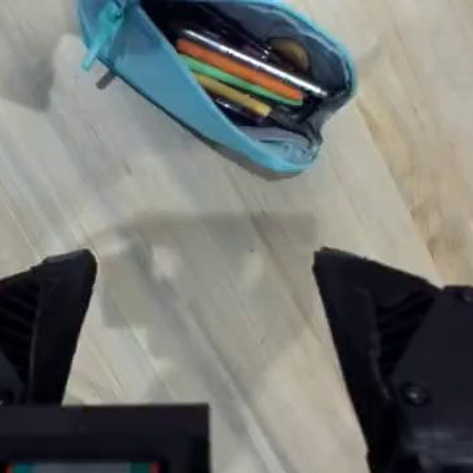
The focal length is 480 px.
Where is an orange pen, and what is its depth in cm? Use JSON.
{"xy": [200, 53], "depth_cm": 38.9}
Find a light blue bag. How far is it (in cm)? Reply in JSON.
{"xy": [126, 41], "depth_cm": 36.0}
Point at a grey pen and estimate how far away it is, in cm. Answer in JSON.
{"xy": [302, 83], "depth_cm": 39.7}
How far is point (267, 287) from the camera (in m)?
0.452
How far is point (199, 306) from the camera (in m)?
0.449
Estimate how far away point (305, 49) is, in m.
0.369
